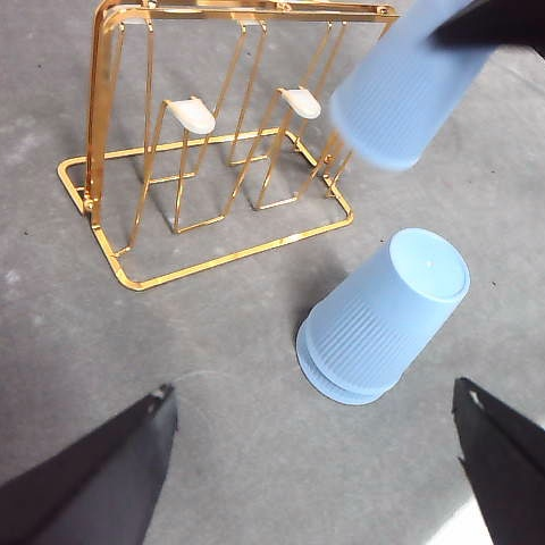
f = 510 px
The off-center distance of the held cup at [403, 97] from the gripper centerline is 1.8 inches right.
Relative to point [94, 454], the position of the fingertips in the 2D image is higher.
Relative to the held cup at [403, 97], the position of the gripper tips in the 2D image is lower.
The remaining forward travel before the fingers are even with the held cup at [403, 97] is 7.6 inches.
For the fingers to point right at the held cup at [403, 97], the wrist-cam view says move up.
